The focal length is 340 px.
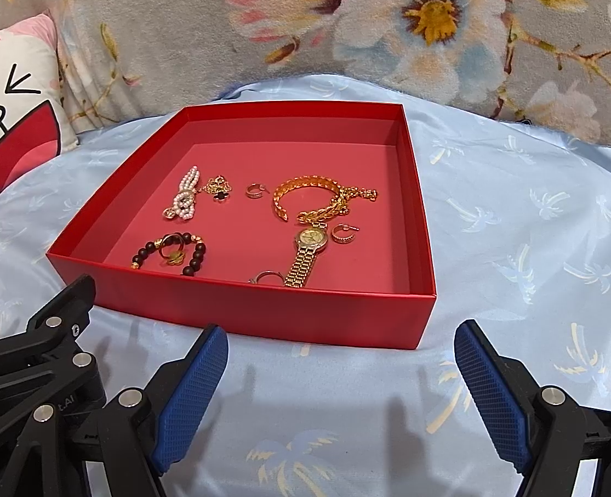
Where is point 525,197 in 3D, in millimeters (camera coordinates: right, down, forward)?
(208, -48, 270)

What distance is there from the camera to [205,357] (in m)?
0.095

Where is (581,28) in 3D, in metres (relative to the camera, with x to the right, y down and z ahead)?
(0.329, -0.272, 0.241)

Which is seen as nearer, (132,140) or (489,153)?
(489,153)

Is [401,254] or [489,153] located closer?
[401,254]

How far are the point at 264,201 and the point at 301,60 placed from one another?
23.6cm

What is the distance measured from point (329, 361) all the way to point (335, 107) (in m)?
0.254

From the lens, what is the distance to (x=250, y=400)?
6.16 inches

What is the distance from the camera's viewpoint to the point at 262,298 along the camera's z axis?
0.160m

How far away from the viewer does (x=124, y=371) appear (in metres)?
0.168

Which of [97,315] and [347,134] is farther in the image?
[347,134]

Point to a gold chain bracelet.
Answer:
(309,195)

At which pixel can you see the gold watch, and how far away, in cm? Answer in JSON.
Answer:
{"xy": [305, 252], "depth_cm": 23.2}

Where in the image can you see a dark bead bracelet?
(170, 255)

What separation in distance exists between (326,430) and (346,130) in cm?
28.8

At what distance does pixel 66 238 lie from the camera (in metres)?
0.199

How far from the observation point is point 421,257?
0.587ft

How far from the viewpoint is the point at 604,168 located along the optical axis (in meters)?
0.297

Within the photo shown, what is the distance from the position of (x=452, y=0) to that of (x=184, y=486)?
47.8cm

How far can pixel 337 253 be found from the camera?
23.5 centimetres
